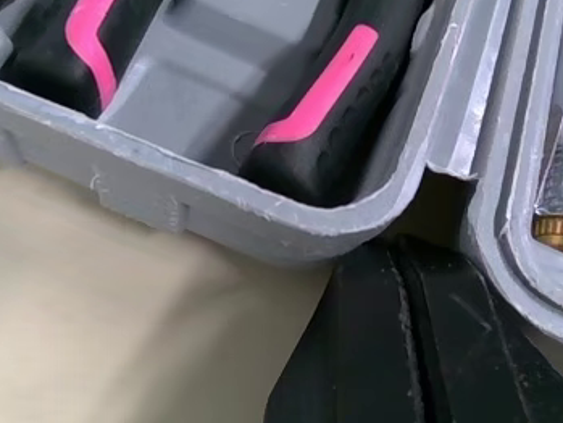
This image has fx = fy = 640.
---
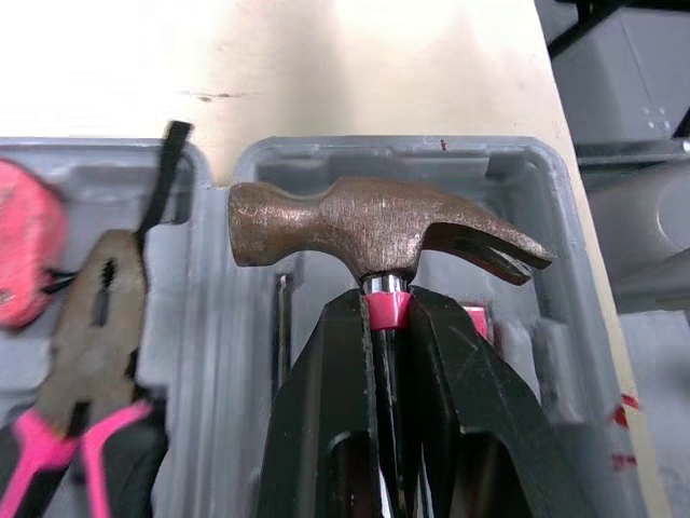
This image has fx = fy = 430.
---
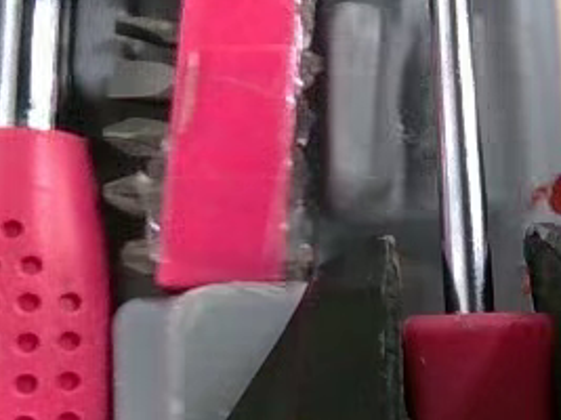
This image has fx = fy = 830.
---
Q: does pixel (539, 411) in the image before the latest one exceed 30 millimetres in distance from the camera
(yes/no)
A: Yes.
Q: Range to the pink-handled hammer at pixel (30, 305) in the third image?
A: 103 millimetres.
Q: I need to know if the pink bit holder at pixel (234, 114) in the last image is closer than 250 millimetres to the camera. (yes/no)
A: Yes.
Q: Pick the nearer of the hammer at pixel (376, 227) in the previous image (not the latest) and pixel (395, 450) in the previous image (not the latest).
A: Pixel (395, 450) in the previous image (not the latest).
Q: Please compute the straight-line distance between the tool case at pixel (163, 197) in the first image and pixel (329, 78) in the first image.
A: 28 millimetres.
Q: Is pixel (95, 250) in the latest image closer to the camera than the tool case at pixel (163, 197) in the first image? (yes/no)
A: No.
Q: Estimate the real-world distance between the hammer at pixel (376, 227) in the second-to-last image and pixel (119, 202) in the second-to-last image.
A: 105 millimetres.
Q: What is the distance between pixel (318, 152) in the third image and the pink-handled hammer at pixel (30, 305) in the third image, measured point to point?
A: 40 millimetres.
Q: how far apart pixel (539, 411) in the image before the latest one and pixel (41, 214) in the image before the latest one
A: 155 millimetres.
